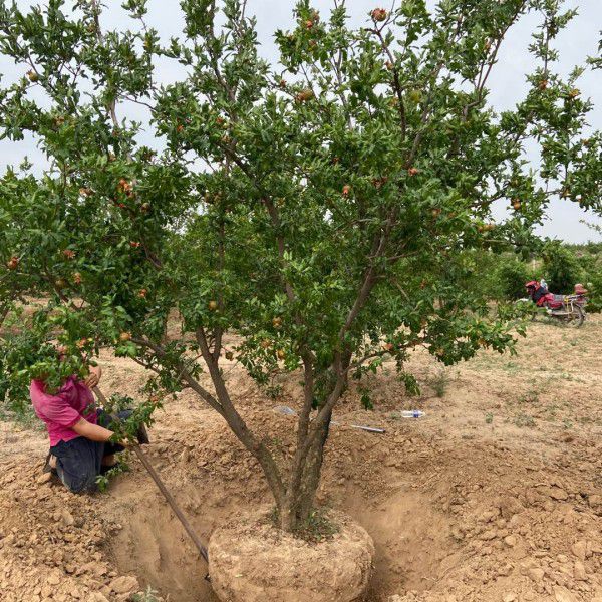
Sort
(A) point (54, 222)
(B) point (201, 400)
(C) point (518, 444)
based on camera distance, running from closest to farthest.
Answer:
(A) point (54, 222) → (C) point (518, 444) → (B) point (201, 400)

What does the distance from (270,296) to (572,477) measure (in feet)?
10.4

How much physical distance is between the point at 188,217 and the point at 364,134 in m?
2.11

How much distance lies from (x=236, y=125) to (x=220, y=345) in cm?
185

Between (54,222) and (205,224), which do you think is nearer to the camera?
(54,222)

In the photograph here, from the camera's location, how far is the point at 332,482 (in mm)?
6371

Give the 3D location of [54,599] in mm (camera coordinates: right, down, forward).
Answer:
(-1544, 1871, 4125)

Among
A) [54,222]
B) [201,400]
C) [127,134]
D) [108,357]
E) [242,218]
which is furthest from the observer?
[108,357]

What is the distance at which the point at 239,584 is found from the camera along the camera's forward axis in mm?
4695

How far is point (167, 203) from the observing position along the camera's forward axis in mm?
4410

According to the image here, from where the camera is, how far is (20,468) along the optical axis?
585 centimetres

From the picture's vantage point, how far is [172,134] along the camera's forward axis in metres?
4.21

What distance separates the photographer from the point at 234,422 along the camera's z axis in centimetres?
525

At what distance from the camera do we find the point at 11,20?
168 inches

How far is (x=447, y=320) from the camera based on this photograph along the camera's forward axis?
4430mm

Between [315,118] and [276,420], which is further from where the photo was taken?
[276,420]

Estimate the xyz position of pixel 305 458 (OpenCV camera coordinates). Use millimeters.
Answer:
(35, 1219, 5109)

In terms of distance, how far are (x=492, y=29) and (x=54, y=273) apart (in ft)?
10.5

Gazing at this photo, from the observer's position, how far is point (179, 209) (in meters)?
4.68

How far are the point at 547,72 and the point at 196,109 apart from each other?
2541 millimetres

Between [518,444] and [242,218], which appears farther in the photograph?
[518,444]

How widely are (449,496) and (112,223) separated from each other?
3.66 m

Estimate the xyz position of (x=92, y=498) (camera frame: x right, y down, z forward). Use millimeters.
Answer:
(-1754, 1661, 5543)
